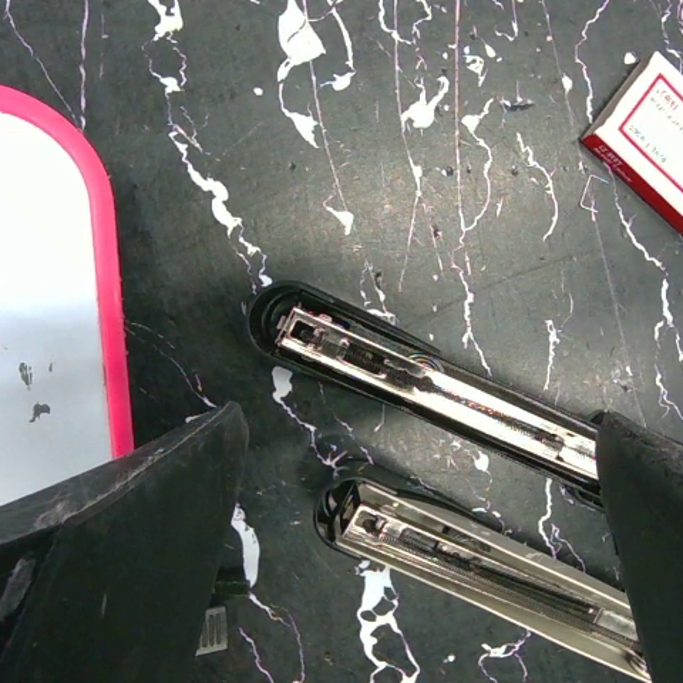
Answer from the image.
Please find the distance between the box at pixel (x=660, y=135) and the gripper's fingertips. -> I'd put it at 15.0 centimeters.
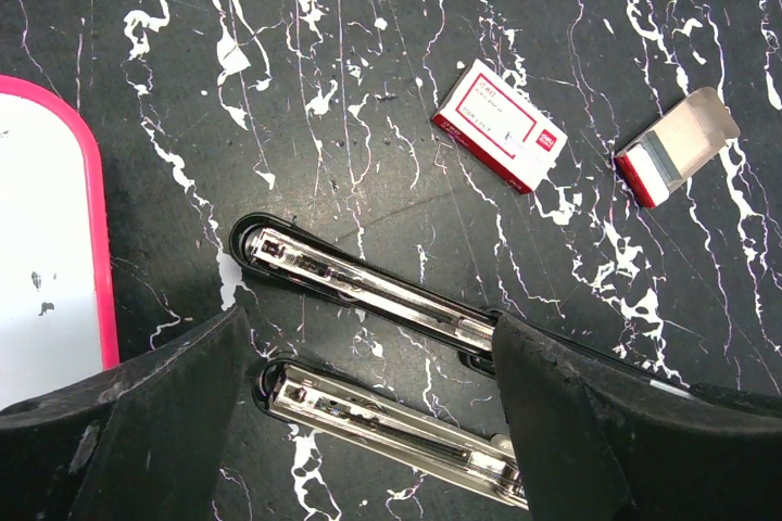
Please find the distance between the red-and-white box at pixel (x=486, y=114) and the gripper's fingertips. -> I'd put it at 15.5 centimeters.
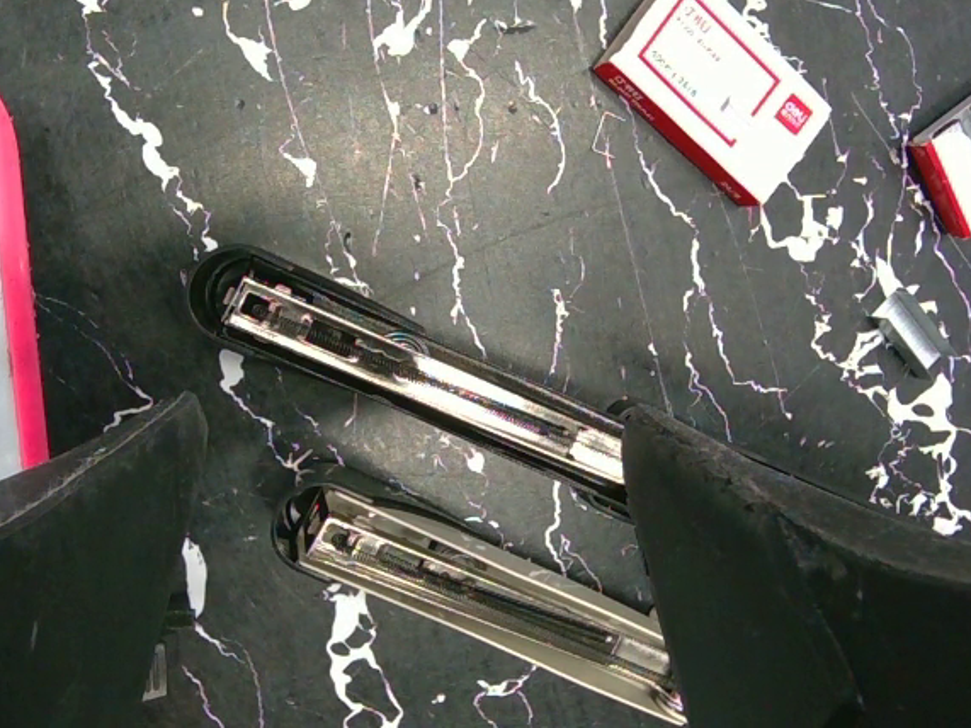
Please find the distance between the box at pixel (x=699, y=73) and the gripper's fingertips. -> I'd put it at 14.7 centimeters.
